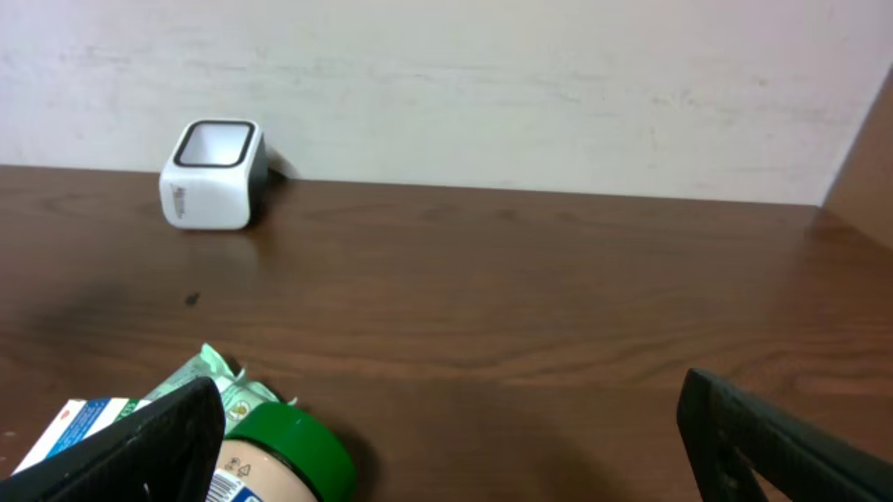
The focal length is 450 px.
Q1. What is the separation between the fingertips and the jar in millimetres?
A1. 134

